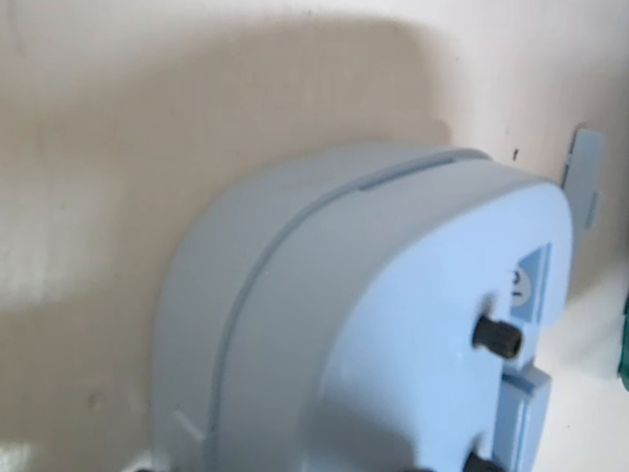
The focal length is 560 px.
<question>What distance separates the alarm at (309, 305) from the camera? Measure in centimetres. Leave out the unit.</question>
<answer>8.1</answer>
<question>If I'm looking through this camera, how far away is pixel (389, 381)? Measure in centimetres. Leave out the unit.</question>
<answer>8.9</answer>
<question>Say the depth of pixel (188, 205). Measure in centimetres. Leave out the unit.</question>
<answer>9.5</answer>
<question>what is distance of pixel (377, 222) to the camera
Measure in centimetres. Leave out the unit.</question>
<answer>8.9</answer>
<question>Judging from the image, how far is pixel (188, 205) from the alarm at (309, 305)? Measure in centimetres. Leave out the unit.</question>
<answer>2.9</answer>
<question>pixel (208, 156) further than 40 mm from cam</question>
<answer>yep</answer>
